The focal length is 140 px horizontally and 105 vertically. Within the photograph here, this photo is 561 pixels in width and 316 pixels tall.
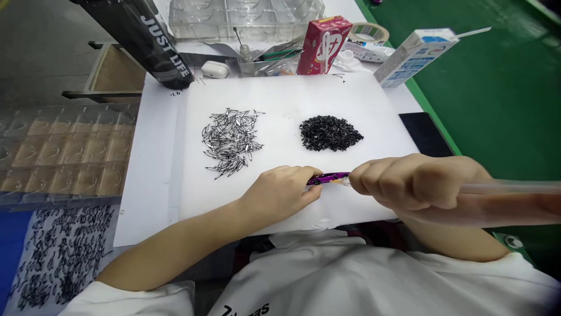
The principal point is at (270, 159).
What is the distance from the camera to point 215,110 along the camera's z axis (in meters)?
0.263

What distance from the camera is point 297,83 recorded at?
296 millimetres

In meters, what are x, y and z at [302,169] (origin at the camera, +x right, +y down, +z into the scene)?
(0.040, 0.017, 0.174)

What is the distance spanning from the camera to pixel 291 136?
0.823 ft

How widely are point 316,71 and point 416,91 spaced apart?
0.256 metres

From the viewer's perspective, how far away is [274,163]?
0.758ft

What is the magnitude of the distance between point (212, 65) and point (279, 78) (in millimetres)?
151

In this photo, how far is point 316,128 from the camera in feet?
0.818

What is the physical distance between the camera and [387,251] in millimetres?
230

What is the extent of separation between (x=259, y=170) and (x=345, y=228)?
12.15 inches

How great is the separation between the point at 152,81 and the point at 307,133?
0.370 meters

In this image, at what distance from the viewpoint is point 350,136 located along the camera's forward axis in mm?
249

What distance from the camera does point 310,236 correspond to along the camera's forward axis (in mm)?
297

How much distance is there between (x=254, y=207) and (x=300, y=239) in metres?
0.221

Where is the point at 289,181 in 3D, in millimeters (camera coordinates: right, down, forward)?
(20, 33, 151)

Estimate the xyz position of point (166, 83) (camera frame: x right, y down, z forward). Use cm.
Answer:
(-22.3, -21.4, 29.6)

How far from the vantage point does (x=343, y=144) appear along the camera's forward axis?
0.797ft
